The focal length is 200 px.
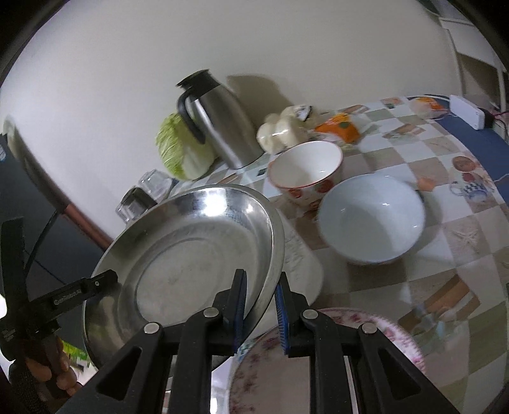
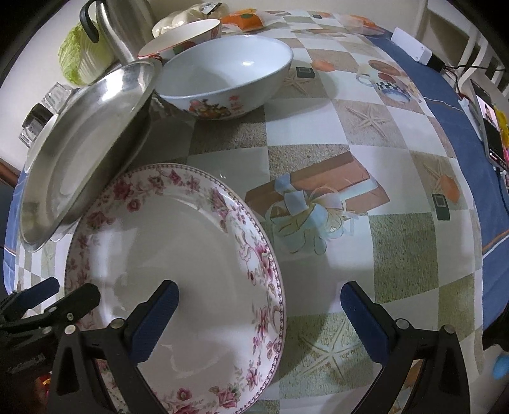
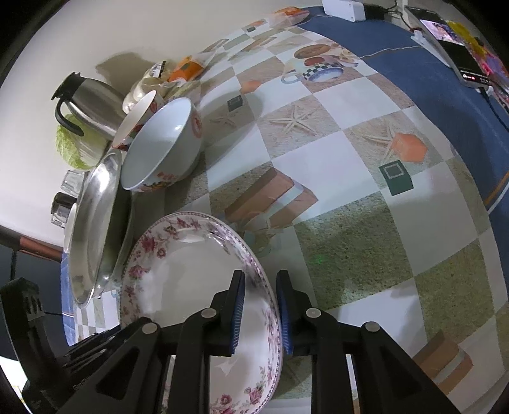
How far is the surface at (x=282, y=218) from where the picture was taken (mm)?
It's about 140 millimetres away.
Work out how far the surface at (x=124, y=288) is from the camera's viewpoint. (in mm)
About 164 millimetres.
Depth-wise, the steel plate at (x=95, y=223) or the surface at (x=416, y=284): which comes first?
Looks like the surface at (x=416, y=284).
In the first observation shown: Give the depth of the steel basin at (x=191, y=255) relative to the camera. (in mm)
Roughly 210 millimetres from the viewpoint.
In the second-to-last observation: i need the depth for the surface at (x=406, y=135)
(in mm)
The camera is 136 millimetres from the surface at (x=406, y=135).
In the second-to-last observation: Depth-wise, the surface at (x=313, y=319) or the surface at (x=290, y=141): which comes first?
I'd say the surface at (x=313, y=319).
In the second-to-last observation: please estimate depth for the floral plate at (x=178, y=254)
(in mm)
The depth is 121 millimetres.
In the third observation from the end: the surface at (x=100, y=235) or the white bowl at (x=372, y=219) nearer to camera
The closer one is the white bowl at (x=372, y=219).
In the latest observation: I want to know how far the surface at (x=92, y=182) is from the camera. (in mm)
About 252 millimetres.
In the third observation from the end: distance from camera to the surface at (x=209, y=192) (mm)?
About 223 millimetres from the camera.
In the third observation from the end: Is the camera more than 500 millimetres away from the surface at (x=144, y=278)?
No.
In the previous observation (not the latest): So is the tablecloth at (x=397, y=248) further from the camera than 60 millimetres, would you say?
Yes.
